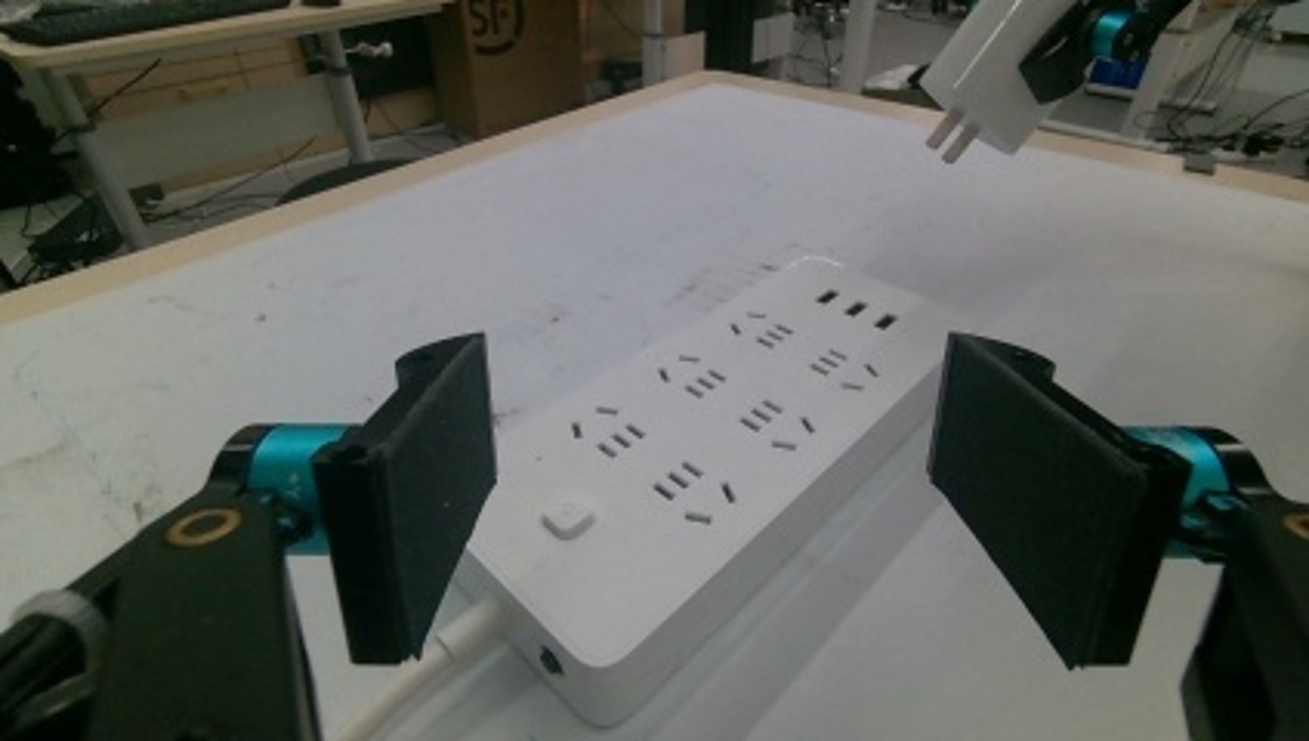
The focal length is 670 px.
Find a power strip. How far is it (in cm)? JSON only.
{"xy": [674, 477], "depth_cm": 20.8}
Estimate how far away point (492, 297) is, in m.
0.353
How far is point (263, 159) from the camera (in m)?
2.236
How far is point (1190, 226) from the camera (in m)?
0.423
